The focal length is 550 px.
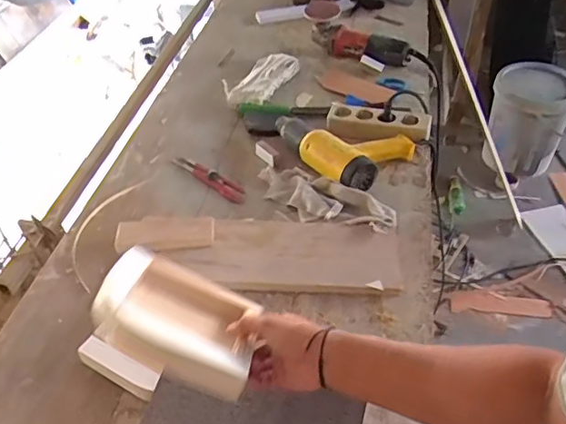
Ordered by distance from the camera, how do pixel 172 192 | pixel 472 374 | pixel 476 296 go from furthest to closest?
pixel 476 296 > pixel 172 192 > pixel 472 374

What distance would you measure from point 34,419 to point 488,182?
204.5 cm

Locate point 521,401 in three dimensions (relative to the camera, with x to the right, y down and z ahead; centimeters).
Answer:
(20.2, 16.0, 46.2)

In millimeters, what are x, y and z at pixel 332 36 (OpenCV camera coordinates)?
(122, -436, 1368)

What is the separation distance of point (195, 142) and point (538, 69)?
1709mm

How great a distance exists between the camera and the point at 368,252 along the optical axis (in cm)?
85.9

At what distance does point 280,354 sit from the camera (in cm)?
57.0

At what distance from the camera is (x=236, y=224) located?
0.91 metres

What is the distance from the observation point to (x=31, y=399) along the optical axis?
0.70 m

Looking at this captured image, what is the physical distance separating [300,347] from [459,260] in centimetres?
152.9

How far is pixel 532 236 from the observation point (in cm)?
209.8

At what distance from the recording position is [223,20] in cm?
149.8

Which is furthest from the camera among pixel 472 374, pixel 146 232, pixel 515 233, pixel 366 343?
pixel 515 233

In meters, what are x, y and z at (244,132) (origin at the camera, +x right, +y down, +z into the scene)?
(-0.077, -0.162, 1.114)

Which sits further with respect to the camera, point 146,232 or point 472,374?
point 146,232

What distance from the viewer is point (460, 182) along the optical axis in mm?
2287

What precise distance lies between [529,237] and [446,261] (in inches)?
15.94

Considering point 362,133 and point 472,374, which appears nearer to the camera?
point 472,374

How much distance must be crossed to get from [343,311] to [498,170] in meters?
1.73

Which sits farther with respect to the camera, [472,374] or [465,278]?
[465,278]

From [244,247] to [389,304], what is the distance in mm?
242

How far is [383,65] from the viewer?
1.28 metres

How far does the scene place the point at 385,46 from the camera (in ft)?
4.26
